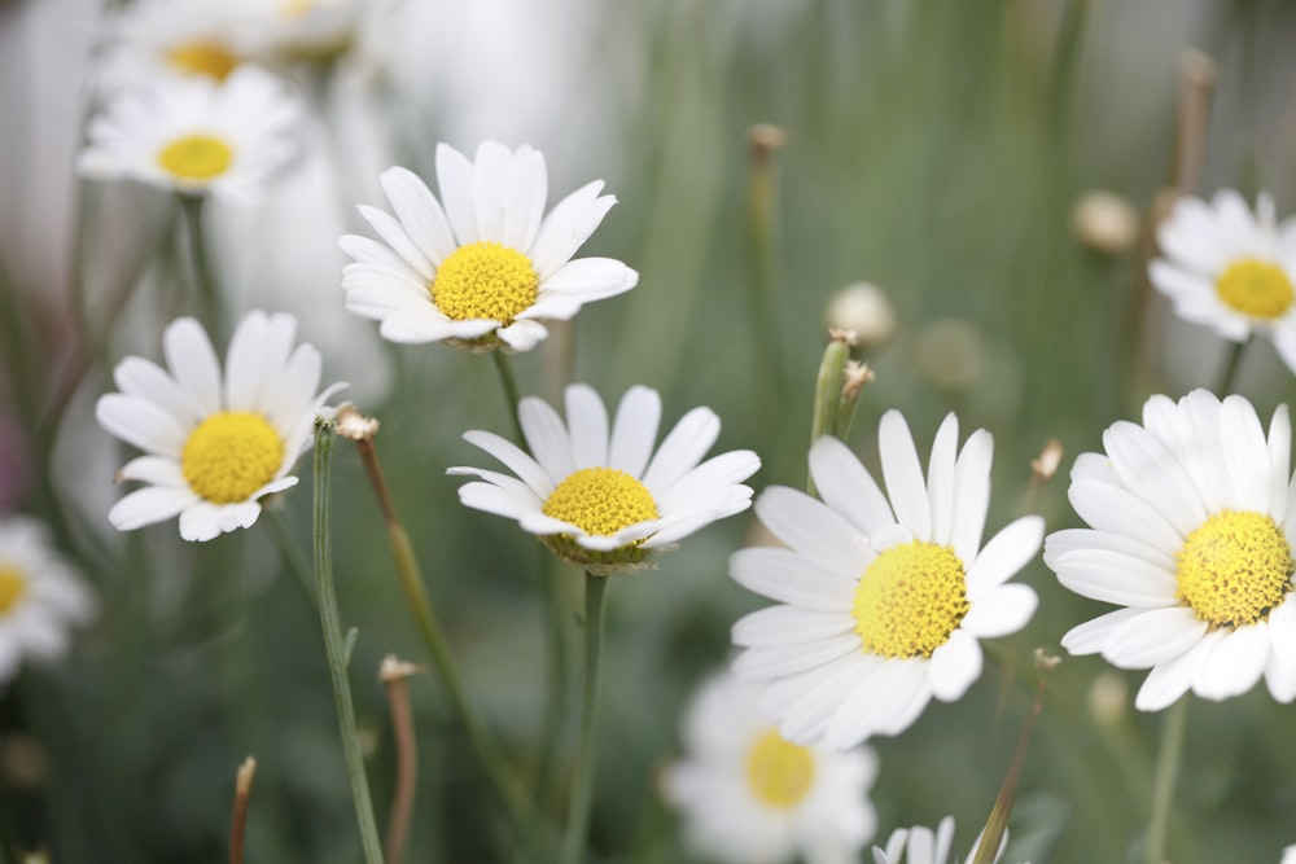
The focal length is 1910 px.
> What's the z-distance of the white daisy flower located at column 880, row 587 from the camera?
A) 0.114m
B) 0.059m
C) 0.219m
C
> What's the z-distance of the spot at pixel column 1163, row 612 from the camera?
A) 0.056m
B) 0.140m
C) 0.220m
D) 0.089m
C
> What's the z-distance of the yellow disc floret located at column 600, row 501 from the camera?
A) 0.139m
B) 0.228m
B
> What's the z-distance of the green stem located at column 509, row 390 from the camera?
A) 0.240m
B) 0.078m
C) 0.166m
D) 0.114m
A
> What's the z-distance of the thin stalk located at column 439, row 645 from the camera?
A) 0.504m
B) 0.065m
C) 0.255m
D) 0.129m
C
